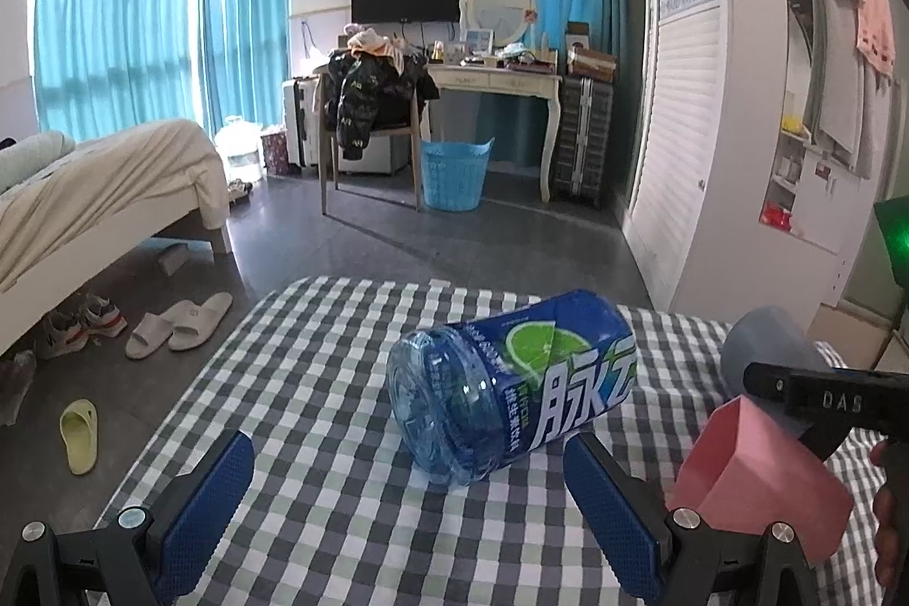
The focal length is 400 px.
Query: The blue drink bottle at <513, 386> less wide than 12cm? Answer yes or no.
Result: Yes.
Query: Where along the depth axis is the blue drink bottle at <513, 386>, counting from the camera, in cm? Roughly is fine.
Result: From the lens, the blue drink bottle at <513, 386> is about 14cm away.
